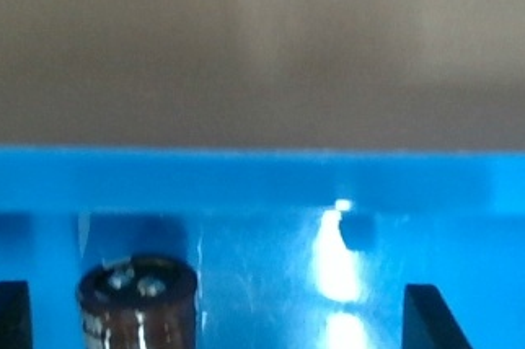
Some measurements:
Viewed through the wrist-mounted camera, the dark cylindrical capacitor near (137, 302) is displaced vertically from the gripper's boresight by 0.5 in up.
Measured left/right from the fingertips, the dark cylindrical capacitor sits 0.7 in left.
